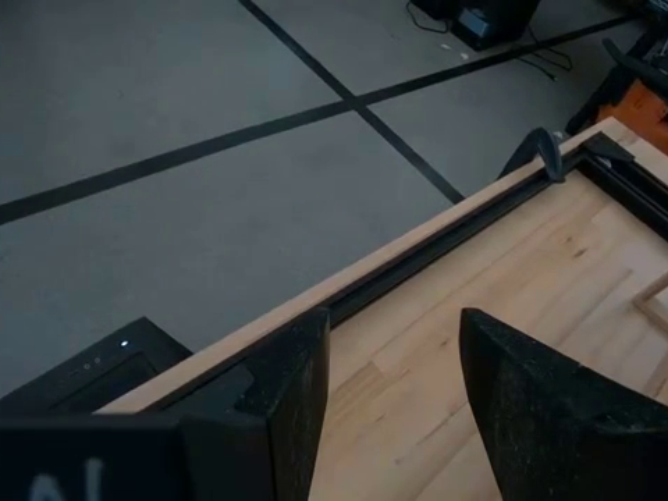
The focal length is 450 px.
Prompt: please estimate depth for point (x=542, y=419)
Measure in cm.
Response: Approx. 7 cm

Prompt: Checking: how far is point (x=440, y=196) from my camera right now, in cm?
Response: Approx. 170 cm

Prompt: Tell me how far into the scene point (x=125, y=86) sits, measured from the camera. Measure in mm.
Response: Approx. 1720 mm

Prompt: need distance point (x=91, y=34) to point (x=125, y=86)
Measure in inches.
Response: Approx. 14 in

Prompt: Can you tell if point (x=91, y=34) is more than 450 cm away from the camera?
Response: No

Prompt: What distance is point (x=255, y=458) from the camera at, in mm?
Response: Approx. 52 mm

